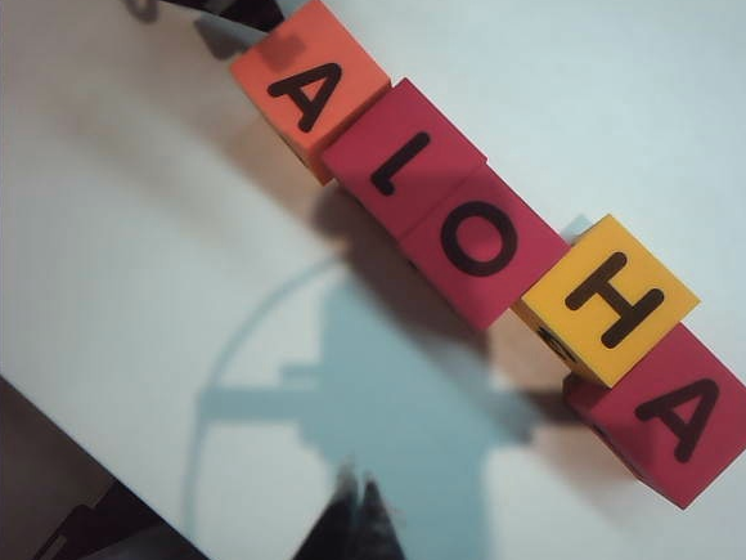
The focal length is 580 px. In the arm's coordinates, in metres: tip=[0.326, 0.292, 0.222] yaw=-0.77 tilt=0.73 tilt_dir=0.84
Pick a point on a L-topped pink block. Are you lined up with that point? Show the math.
L-topped pink block: pixel (401, 158)
Spot straight below the gripper: (413, 414)
Gap right in the image ≈ -0.004 m
Gap up in the image ≈ 0.106 m
Image right, in the arm's axes = (cos(yaw), sin(yaw)) = (cos(-0.77), sin(-0.77)) = (0.718, -0.696)
Image up, in the arm's axes = (-sin(yaw), cos(yaw)) = (0.696, 0.718)
Move = gap right × image right + gap up × image up = -0.004 × (0.718, -0.696) + 0.106 × (0.696, 0.718) = (0.071, 0.079) m
Target = tip + move = (0.326, 0.292) + (0.071, 0.079) = (0.397, 0.371) m
Length of the move = √(0.071² + 0.079²) = 0.106 m
Lined up (within 0.02 m)? 0.106 ≥ 0.02, so no
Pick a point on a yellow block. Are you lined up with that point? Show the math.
Yellow block: pixel (607, 301)
Spot straight below the gripper: (413, 414)
Gap right in the image ≈ 0.079 m
Gap up in the image ≈ 0.049 m
Image right, in the arm's axes = (cos(yaw), sin(yaw)) = (cos(-0.77), sin(-0.77)) = (0.718, -0.696)
Image up, in the arm's axes = (-sin(yaw), cos(yaw)) = (0.696, 0.718)
Move = gap right × image right + gap up × image up = 0.079 × (0.718, -0.696) + 0.049 × (0.696, 0.718) = (0.091, -0.020) m
Target = tip + move = (0.326, 0.292) + (0.091, -0.020) = (0.417, 0.272) m
Length of the move = √(0.091² + (-0.020)²) = 0.093 m
Lined up (within 0.02 m)? 0.093 ≥ 0.02, so no
